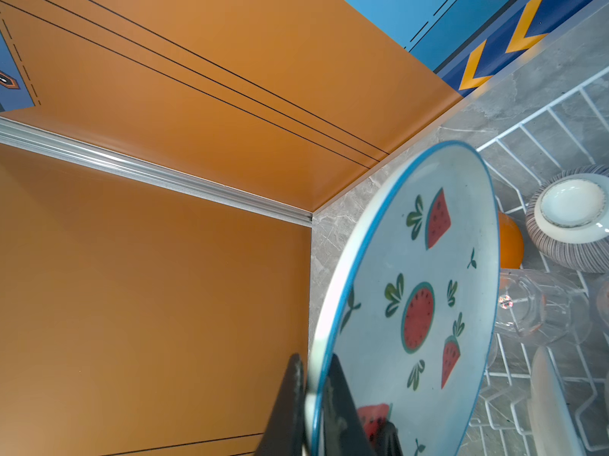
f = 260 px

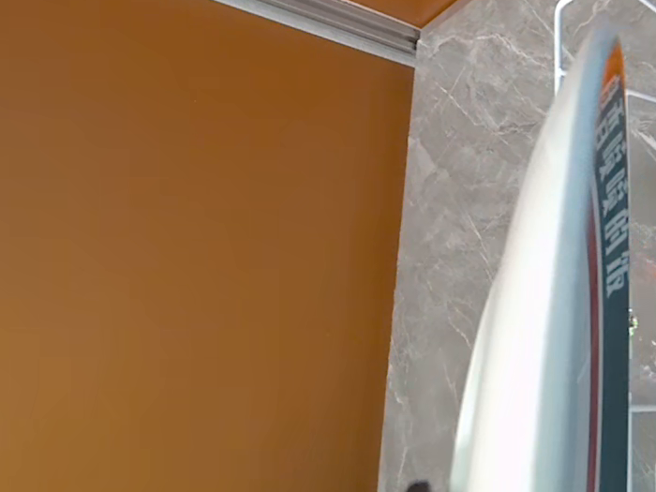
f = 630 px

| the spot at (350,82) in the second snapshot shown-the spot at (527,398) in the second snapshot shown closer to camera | the spot at (527,398) in the second snapshot shown |
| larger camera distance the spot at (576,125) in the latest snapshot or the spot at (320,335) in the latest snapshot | the spot at (320,335) in the latest snapshot |
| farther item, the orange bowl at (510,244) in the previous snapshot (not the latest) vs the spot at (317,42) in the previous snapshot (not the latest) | the spot at (317,42) in the previous snapshot (not the latest) |
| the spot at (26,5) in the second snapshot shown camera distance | 0.751 meters |
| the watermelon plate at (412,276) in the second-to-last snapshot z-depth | 0.146 meters |
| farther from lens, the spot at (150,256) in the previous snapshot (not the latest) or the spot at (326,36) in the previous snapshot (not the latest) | the spot at (150,256) in the previous snapshot (not the latest) |
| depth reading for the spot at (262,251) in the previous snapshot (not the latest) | 0.865 meters |
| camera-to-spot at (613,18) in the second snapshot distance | 0.490 meters |
